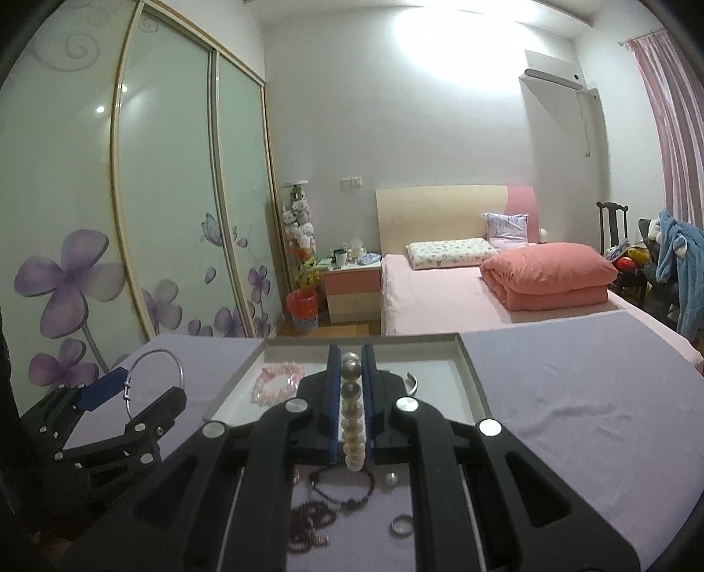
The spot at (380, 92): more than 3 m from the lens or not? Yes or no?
no
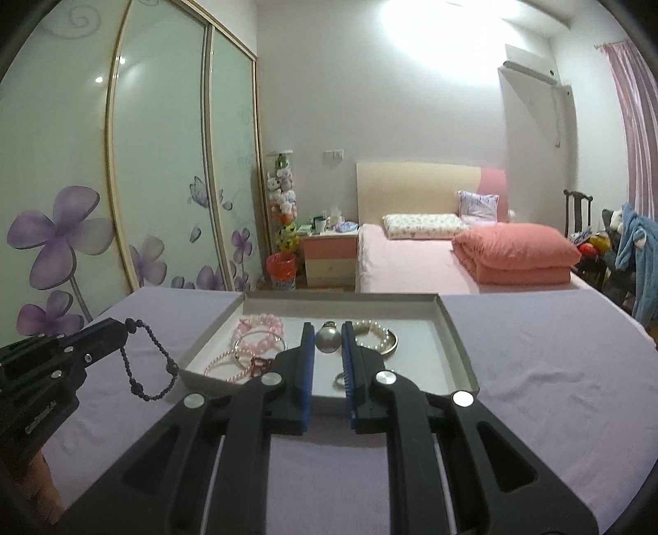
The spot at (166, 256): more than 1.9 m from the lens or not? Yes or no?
no
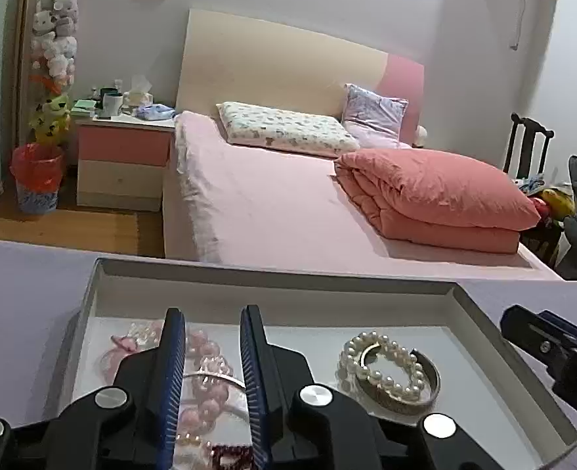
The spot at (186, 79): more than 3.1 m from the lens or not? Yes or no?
no
